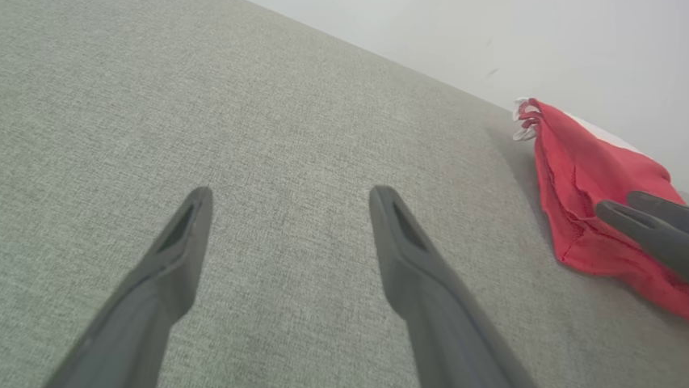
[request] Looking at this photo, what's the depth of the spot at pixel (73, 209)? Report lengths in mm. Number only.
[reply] 167
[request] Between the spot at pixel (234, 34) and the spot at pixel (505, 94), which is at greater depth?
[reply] spot at pixel (505, 94)
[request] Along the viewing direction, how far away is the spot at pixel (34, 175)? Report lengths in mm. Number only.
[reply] 169
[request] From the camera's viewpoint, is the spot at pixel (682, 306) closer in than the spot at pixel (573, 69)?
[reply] Yes.
